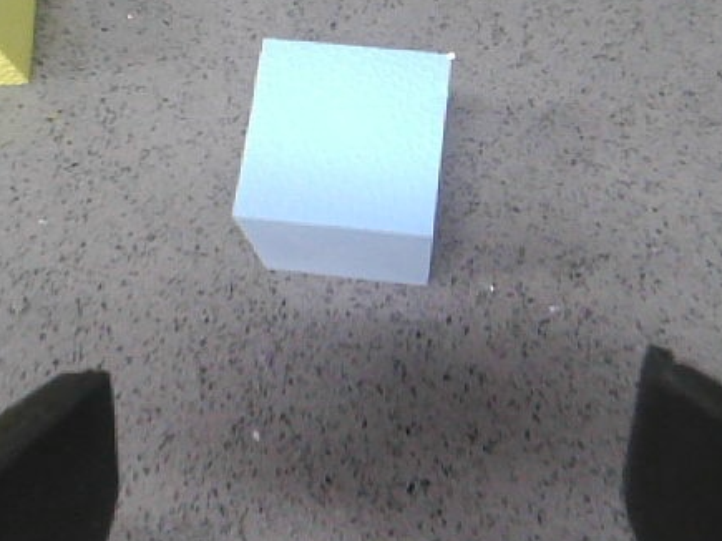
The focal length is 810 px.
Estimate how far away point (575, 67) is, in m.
0.318
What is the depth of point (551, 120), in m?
0.311
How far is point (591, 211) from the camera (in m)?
0.299
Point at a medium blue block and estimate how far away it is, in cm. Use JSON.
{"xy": [339, 178], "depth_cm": 24.1}
